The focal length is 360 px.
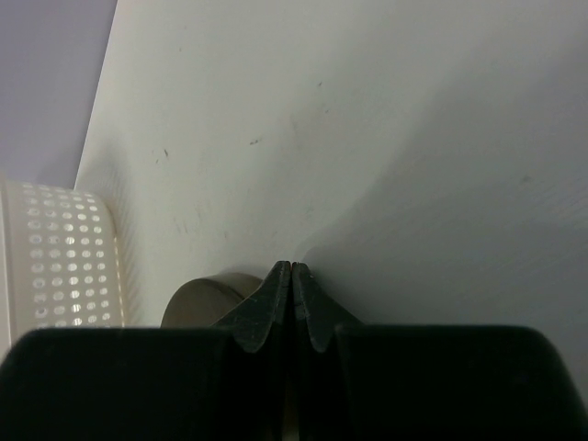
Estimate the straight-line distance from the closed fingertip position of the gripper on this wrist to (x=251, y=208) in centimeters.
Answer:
4.1

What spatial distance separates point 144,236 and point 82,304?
0.083 m

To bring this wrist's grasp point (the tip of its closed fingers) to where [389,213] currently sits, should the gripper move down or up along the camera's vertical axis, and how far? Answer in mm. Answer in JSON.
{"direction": "up", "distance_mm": 21}

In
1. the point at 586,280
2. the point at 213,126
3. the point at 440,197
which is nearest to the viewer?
the point at 586,280

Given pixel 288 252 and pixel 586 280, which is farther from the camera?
pixel 288 252

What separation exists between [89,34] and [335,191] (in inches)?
13.19

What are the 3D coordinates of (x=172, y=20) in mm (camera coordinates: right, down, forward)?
(-79, -130, 235)

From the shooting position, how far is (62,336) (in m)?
0.033

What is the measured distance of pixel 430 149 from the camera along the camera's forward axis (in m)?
0.108

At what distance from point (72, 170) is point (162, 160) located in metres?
0.290

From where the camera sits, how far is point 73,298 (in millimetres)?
293

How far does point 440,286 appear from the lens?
0.108 meters

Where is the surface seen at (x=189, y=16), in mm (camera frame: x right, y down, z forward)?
(-62, -123, 217)

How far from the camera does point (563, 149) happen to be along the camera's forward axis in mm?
84

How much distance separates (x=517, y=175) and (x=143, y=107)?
0.864 ft

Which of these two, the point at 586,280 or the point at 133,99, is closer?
the point at 586,280

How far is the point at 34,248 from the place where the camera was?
277 mm

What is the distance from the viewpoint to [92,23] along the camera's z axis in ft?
1.093

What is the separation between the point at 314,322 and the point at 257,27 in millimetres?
144

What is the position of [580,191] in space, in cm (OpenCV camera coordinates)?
(6.6, -0.6, 8.2)

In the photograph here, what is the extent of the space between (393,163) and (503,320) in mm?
56

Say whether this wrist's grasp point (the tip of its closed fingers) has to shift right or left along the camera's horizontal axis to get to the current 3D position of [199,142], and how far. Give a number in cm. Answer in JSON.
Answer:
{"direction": "left", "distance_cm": 5.1}

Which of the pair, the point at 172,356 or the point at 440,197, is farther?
the point at 440,197

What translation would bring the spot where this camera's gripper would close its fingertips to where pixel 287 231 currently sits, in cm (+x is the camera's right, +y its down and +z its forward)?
(0.1, -1.3, 0.9)

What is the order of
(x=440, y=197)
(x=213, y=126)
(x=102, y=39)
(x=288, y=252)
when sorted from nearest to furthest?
(x=440, y=197)
(x=288, y=252)
(x=213, y=126)
(x=102, y=39)

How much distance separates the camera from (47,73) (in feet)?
1.161

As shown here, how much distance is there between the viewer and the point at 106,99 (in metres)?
0.349
